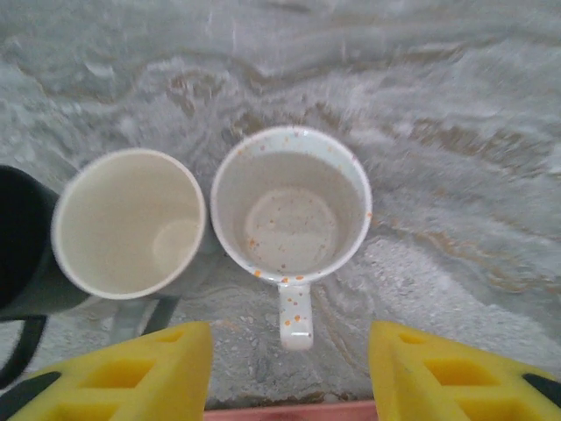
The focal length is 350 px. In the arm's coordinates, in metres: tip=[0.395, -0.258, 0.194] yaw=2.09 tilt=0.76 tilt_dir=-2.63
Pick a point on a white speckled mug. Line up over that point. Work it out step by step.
White speckled mug: pixel (291, 196)
Spot straight below the gripper: (289, 332)
Offset right in the picture ~ 0.002 m
Offset up in the picture ~ 0.105 m
Picture right, in the arm's axes = (cos(yaw), sin(yaw)) = (cos(2.09), sin(2.09)) = (-0.496, 0.868)
Picture up, in the arm's axes = (-sin(yaw), cos(yaw)) = (-0.868, -0.496)
Move = offset right * picture right + offset up * picture up = 0.002 * (-0.496, 0.868) + 0.105 * (-0.868, -0.496) = (-0.092, -0.050) m
New position = tip + move = (0.395, -0.258) + (-0.092, -0.050) = (0.303, -0.308) m
Distance to move = sqrt((-0.092)**2 + (-0.050)**2) = 0.105 m
Lined up before moving (within 0.02 m)? 0.105 >= 0.02, so no
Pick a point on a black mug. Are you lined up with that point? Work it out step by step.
Black mug: pixel (36, 291)
Spot straight below the gripper: (289, 332)
Offset right in the picture ~ -0.134 m
Offset up in the picture ~ 0.020 m
Picture right, in the arm's axes = (cos(yaw), sin(yaw)) = (cos(2.09), sin(2.09)) = (-0.496, 0.868)
Picture up, in the arm's axes = (-sin(yaw), cos(yaw)) = (-0.868, -0.496)
Move = offset right * picture right + offset up * picture up = -0.134 * (-0.496, 0.868) + 0.020 * (-0.868, -0.496) = (0.049, -0.126) m
New position = tip + move = (0.395, -0.258) + (0.049, -0.126) = (0.444, -0.384) m
Distance to move = sqrt(0.049**2 + (-0.126)**2) = 0.135 m
Lined up (within 0.02 m)? 0.135 >= 0.02, so no
